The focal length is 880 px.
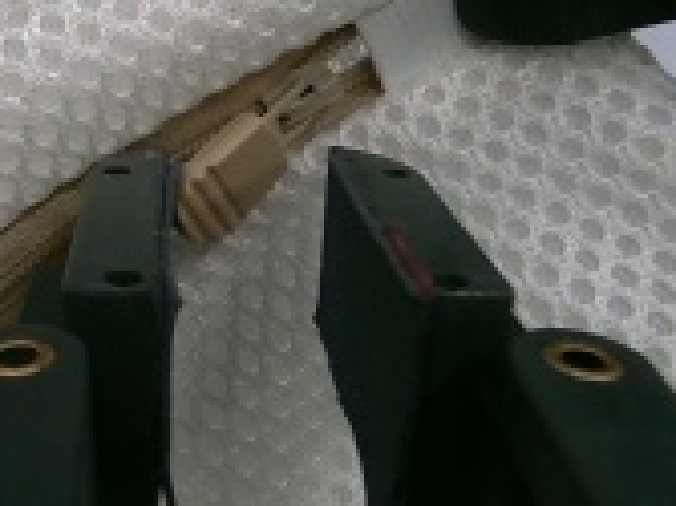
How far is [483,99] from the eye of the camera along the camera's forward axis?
0.338 ft

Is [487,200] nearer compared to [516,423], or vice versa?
[516,423]

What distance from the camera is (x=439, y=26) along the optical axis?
103 millimetres

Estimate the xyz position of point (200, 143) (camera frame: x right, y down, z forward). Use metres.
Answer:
(-0.016, -0.013, 0.102)

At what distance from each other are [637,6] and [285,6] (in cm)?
4.0

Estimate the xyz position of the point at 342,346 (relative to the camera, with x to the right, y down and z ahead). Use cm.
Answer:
(0.0, 0.9, 9.0)

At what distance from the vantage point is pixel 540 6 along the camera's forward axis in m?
0.107

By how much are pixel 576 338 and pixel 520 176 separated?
0.033m

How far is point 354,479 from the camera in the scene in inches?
4.10

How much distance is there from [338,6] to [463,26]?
1.5 cm

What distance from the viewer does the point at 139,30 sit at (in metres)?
0.094

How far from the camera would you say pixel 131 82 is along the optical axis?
3.71 inches

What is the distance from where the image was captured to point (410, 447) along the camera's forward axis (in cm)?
7.7

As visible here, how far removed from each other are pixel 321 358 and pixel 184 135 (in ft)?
0.100

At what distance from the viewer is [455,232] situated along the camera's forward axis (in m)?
0.082

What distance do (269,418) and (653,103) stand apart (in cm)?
5.5

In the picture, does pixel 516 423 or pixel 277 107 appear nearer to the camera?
pixel 516 423

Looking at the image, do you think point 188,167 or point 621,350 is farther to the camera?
point 188,167

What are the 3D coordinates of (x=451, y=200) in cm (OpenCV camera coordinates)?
(1.2, -0.6, 10.4)

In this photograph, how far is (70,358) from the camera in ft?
0.213

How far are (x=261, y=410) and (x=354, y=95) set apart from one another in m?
0.039
